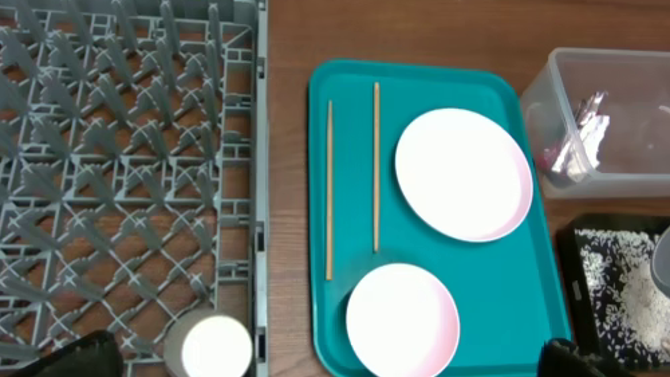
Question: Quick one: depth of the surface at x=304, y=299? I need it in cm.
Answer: Close to 47.9 cm.

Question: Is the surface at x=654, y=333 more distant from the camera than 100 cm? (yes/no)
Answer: No

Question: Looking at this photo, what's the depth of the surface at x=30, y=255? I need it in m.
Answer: It's 0.432 m away.

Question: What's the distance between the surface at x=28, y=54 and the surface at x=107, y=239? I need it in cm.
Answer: Around 23.9 cm.

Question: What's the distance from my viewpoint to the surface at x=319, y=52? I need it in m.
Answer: It's roughly 0.616 m from the lens.

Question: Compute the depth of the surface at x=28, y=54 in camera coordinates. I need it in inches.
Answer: It's roughly 19.4 in from the lens.

